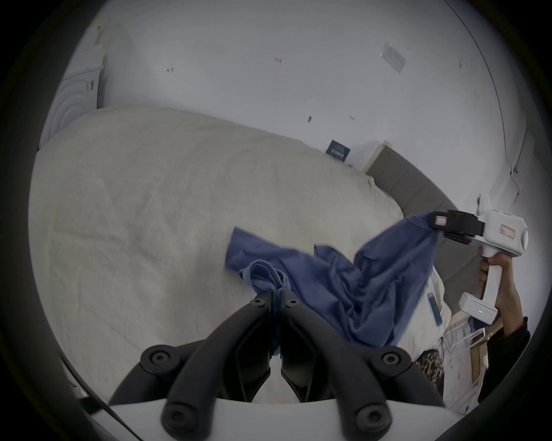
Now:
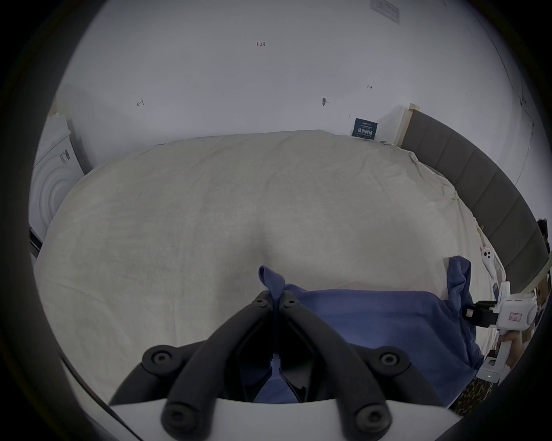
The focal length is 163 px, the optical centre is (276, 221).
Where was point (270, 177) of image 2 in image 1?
[245, 150]
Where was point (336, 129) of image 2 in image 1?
[312, 143]
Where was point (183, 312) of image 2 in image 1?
[160, 189]
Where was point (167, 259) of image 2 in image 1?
[162, 164]
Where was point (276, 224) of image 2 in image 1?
[238, 170]
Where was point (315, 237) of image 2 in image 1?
[261, 183]
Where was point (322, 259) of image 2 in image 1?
[260, 194]
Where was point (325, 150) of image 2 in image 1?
[294, 151]
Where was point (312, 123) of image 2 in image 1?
[295, 133]
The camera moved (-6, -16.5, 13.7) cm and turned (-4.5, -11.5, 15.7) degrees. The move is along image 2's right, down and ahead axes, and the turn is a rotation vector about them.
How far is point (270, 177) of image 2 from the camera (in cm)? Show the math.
Same point in image 1: (245, 150)
Lens distortion: too large to triangulate
Estimated depth ~ 42.3 cm
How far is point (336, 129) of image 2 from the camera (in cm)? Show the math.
Same point in image 1: (312, 143)
Lens distortion: too large to triangulate
Estimated depth ~ 80.8 cm
